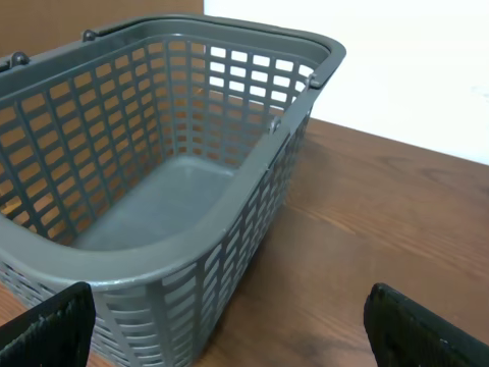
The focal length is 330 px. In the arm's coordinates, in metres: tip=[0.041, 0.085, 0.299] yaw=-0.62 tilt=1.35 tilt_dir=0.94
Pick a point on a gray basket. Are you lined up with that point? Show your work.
Gray basket: at (117, 141)
Going straight down, the gripper lands: below the picture
Offset right in the picture ≈ -0.160 m
Offset up in the picture ≈ 0.371 m
Picture right, in the arm's axes = (cos(yaw), sin(yaw)) = (cos(-0.62), sin(-0.62)) = (0.814, -0.581)
Picture up, in the arm's axes = (-sin(yaw), cos(yaw)) = (0.581, 0.814)
Move = offset right × picture right + offset up × picture up = -0.160 × (0.814, -0.581) + 0.371 × (0.581, 0.814) = (0.085, 0.395) m
Goal = tip + move = (0.041, 0.085) + (0.085, 0.395) = (0.126, 0.480) m
Distance to move = √(0.085² + 0.395²) = 0.404 m
Lined up (within 0.02 m)? 0.404 ≥ 0.02, so no
